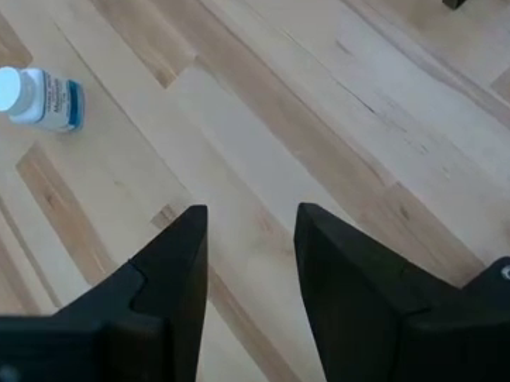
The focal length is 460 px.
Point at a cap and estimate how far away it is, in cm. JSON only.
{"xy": [9, 82], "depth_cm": 38.3}
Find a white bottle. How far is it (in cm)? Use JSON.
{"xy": [37, 96], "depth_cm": 39.6}
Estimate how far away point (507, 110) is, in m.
0.307
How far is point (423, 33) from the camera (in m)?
0.335
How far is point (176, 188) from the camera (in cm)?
40.1
